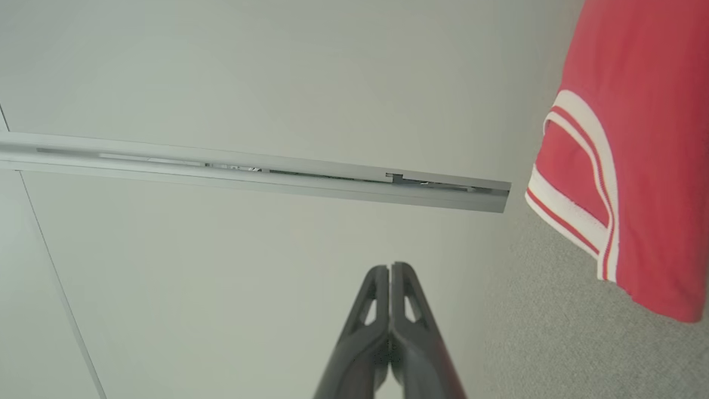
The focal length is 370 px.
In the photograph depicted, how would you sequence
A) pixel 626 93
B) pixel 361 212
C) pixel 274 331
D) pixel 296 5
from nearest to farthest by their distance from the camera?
pixel 626 93, pixel 296 5, pixel 361 212, pixel 274 331

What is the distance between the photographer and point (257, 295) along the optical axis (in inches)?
35.29

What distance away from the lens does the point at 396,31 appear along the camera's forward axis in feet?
2.152

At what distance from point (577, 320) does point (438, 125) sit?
52.1 centimetres

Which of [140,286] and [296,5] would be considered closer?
[296,5]

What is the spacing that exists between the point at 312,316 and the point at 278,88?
20.61 inches

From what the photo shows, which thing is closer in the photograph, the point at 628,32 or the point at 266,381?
the point at 628,32

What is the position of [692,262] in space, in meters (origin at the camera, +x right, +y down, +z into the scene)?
(0.127, 0.023, 0.126)

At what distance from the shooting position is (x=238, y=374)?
100.3 cm

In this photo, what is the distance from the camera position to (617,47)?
172 mm

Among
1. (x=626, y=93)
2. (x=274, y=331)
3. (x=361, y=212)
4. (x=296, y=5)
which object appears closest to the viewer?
(x=626, y=93)

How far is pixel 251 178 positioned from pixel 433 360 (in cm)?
75.9

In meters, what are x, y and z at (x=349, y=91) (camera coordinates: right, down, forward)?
(-0.009, -0.195, 0.704)

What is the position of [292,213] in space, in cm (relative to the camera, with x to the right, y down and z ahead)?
(-13.2, 3.1, 80.9)

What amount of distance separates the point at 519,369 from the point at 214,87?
2.220 feet

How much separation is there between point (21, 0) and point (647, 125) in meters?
0.916

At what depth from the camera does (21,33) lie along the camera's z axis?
27.81 inches

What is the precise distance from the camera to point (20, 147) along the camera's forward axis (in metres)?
0.806

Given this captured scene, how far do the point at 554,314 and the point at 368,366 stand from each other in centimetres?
26.1

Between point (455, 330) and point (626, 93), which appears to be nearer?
point (626, 93)

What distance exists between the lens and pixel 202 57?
0.704m

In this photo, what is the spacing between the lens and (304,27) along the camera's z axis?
2.198 feet

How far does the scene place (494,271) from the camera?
1.342 feet
